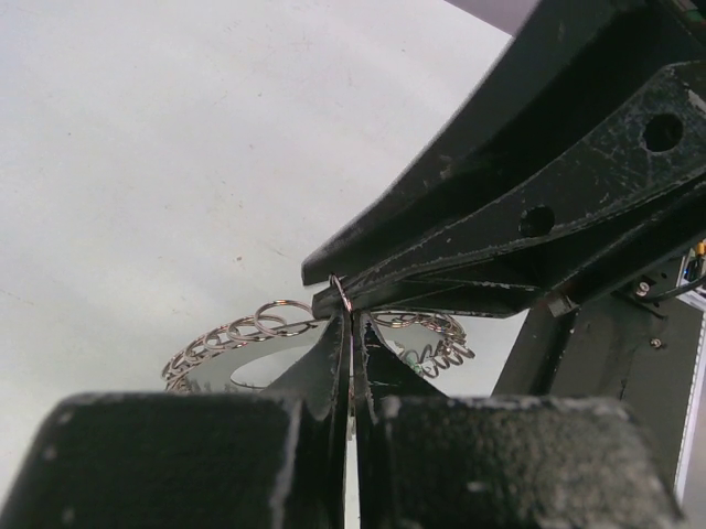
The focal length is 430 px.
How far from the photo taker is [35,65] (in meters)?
0.454

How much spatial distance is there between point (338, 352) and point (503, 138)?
0.074 meters

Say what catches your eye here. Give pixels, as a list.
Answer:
- keyring (226, 341)

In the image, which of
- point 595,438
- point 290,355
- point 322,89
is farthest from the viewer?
point 322,89

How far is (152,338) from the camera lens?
13.24 inches

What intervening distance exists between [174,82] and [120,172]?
0.449ft

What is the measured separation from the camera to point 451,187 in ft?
0.427

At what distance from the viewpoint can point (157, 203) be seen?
39.8 centimetres

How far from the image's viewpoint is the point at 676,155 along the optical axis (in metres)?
0.092

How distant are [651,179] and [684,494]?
0.376m

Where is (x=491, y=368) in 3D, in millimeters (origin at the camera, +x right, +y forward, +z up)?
(117, 374, -88)

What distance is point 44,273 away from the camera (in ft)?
1.141

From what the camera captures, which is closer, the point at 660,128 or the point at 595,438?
the point at 595,438

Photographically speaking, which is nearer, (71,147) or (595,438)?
(595,438)

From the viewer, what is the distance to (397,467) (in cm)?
3.4

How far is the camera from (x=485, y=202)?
130 millimetres

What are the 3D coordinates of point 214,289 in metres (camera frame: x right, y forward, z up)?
(-0.121, 0.366, -0.018)

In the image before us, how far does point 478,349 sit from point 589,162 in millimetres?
297
